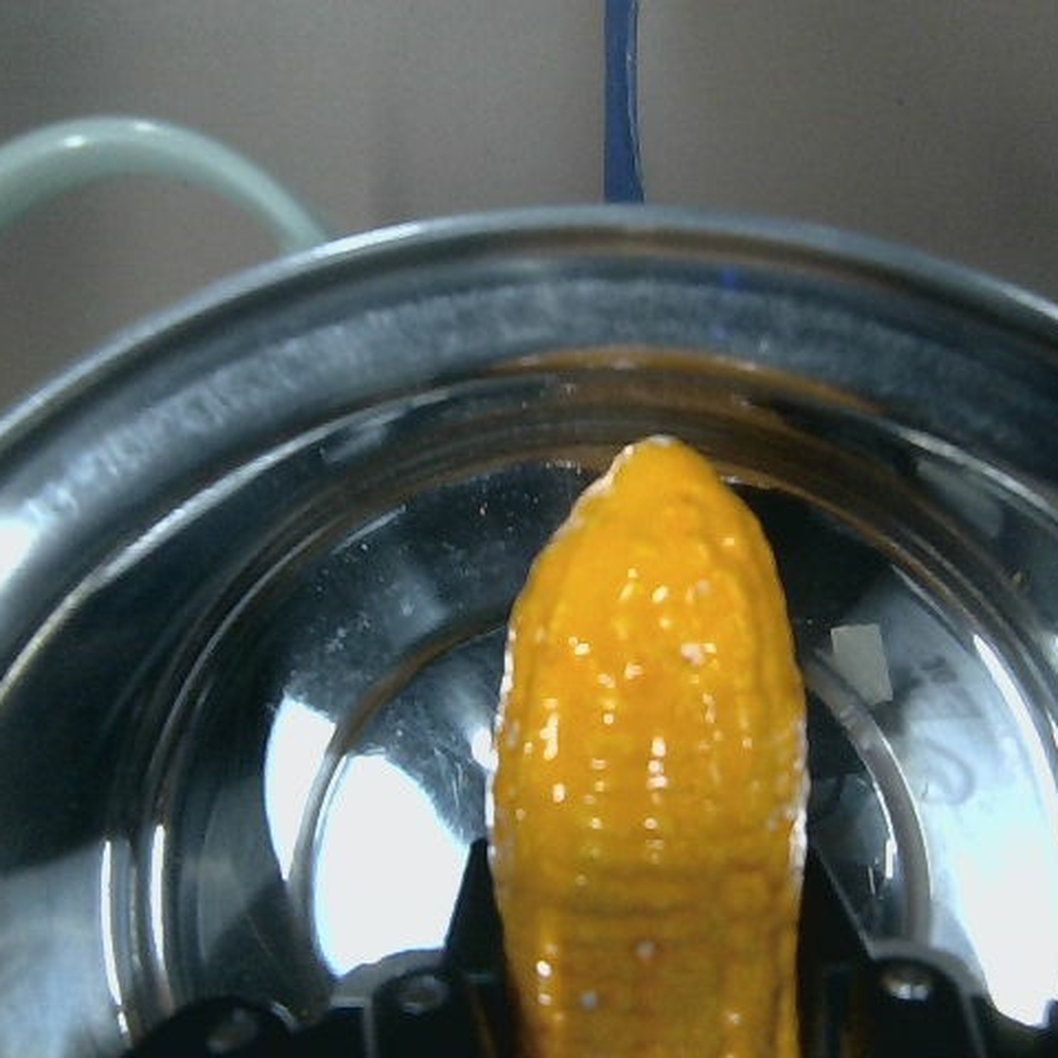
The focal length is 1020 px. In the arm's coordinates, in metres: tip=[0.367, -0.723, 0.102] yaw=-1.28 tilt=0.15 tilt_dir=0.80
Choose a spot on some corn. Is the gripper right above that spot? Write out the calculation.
Corn: at (649, 843)
Spot straight below the gripper: (640, 905)
Error right in the image: about 0.001 m
Error up in the image: about 0.022 m
Image right, in the arm's axes = (cos(yaw), sin(yaw)) = (cos(-1.28), sin(-1.28)) = (0.287, -0.958)
Image up, in the arm's axes = (-sin(yaw), cos(yaw)) = (0.958, 0.287)
Move = error right * image right + error up * image up = 0.001 * (0.287, -0.958) + 0.022 * (0.958, 0.287) = (0.021, 0.005) m
New position = tip + move = (0.367, -0.723) + (0.021, 0.005) = (0.388, -0.718) m
Distance to move = sqrt(0.021^2 + 0.005^2) = 0.022 m
Lined up (within 0.02 m)? 0.022 >= 0.02, so no
